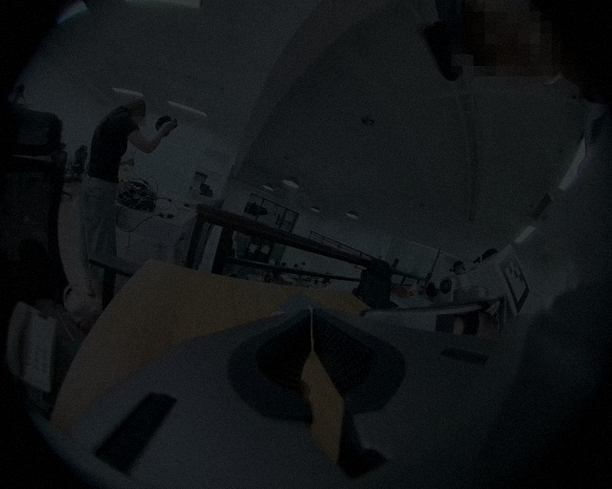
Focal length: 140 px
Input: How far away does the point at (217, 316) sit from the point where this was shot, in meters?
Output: 0.35
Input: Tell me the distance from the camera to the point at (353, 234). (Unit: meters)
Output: 6.00
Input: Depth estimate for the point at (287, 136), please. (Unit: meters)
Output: 3.20
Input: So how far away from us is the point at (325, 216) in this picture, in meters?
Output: 6.39
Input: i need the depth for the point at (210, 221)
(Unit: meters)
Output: 0.62
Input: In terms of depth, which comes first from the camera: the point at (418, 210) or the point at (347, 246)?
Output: point at (418, 210)
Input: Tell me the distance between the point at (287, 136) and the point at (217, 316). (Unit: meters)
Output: 4.08
